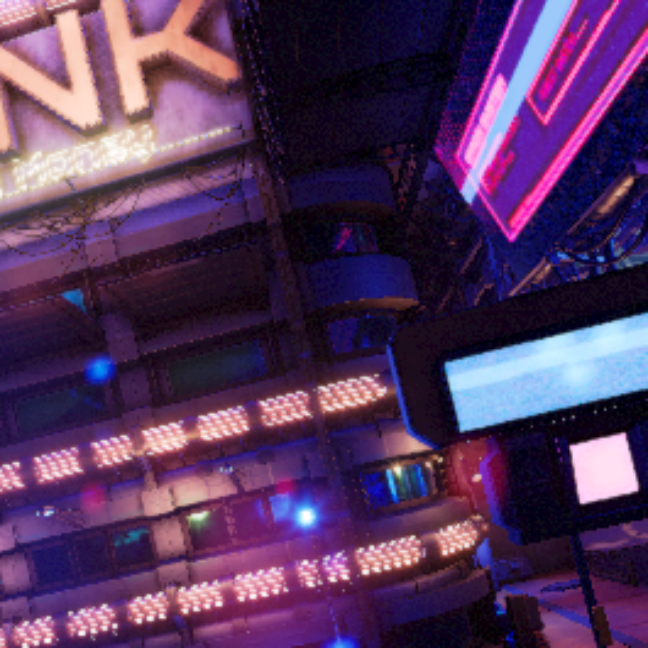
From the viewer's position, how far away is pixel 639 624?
26121 mm

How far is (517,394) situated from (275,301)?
59.3 ft

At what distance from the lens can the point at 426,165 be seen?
25.1 m

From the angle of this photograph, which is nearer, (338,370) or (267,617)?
(267,617)

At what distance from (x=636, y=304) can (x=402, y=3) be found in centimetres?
1366

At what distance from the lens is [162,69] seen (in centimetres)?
2405

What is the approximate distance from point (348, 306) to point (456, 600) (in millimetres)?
9154

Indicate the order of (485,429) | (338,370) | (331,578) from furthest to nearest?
(338,370) > (331,578) > (485,429)

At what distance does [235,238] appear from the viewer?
24624mm

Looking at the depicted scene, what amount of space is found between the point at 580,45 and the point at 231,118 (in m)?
11.2

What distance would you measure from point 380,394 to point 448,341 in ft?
56.0

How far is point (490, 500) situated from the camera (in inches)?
221

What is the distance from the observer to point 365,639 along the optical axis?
69.3 feet

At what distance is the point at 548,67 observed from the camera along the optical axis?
1612 centimetres

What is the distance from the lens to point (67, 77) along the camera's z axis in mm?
24025

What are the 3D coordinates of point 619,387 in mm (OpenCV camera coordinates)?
(1957, 493, 5696)

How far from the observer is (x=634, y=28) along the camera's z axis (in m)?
13.5

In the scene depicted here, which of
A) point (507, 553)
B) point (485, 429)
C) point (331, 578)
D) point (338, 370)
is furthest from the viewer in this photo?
point (507, 553)

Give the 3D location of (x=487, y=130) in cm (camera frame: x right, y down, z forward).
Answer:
(346, -404, 1966)

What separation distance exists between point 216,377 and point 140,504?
14.8 ft

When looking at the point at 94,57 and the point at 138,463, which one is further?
the point at 94,57

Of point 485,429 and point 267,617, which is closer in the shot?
point 485,429

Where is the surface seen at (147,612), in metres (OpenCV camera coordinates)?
(-4.98, 8.17, 20.68)
